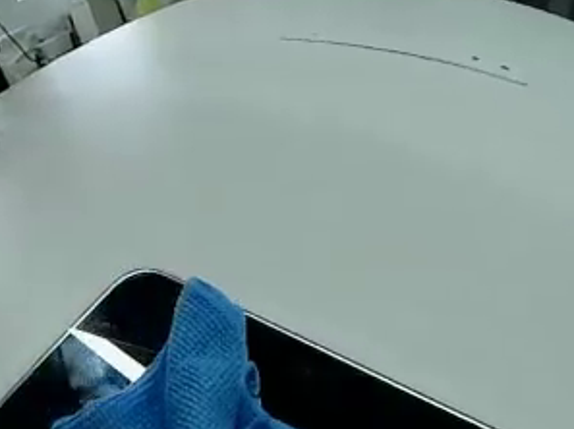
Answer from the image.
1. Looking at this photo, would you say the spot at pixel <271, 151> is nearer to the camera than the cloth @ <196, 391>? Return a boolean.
False
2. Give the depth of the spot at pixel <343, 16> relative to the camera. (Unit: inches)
About 22.9in from the camera.
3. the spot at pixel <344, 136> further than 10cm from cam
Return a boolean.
True
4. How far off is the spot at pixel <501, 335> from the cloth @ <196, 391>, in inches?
Just about 5.2in.
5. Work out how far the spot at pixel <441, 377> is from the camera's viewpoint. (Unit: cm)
About 14.2cm.
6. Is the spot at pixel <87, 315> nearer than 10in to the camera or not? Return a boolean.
True
